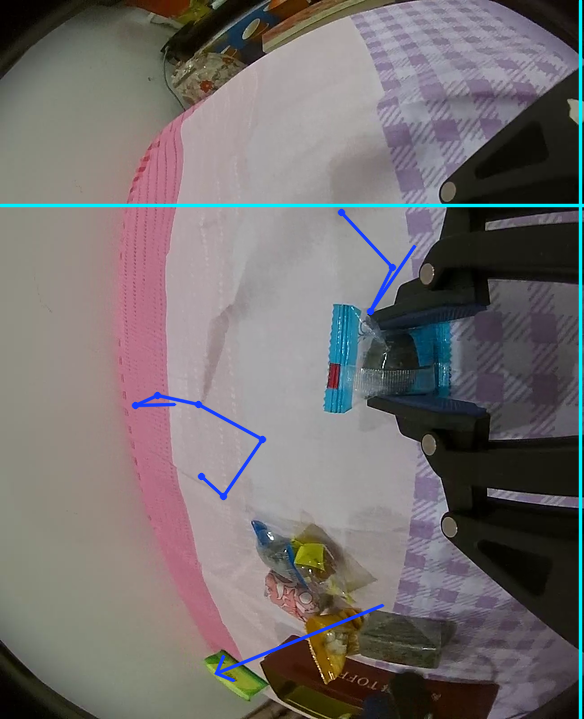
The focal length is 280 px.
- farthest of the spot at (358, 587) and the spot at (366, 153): the spot at (358, 587)
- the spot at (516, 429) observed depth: 9 cm
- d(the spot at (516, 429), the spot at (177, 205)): 34 cm
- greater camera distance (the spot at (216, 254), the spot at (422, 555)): the spot at (216, 254)
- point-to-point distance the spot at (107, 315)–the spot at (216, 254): 25 cm
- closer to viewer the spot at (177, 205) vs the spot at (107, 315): the spot at (177, 205)
